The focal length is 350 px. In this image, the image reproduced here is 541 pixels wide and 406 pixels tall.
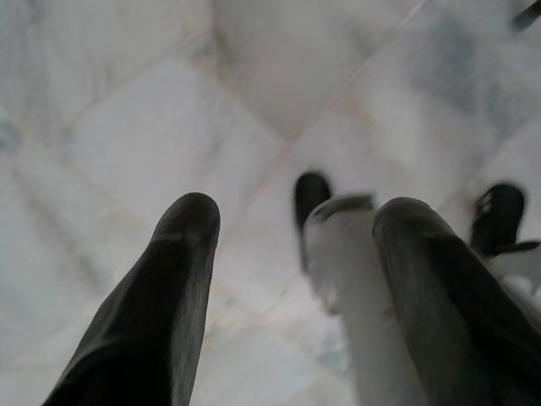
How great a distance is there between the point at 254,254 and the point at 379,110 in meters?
0.335

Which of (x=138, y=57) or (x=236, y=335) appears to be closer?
(x=138, y=57)

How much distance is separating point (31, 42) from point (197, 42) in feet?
0.965

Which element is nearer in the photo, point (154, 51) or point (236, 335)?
point (154, 51)

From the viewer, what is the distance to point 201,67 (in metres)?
0.585

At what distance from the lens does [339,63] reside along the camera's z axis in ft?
1.889

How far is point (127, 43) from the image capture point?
0.586 m

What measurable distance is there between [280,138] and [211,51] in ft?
0.613

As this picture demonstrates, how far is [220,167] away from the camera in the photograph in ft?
1.994

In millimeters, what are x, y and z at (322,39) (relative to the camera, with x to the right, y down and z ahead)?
(82, -272, 571)

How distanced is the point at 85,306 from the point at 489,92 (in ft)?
2.720

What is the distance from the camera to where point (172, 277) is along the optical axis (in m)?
0.063

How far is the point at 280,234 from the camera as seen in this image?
62.0 cm

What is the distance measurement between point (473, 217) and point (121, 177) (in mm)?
635

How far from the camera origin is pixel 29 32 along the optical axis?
59.5 centimetres

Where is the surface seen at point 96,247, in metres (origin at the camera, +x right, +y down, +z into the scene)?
(-0.331, 0.084, 0.641)

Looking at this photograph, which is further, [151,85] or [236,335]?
[236,335]

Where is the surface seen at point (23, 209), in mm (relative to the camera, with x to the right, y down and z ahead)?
(-468, 13, 639)

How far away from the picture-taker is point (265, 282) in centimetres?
63.3

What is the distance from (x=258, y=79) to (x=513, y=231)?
49.5 centimetres

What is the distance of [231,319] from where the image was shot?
0.646m
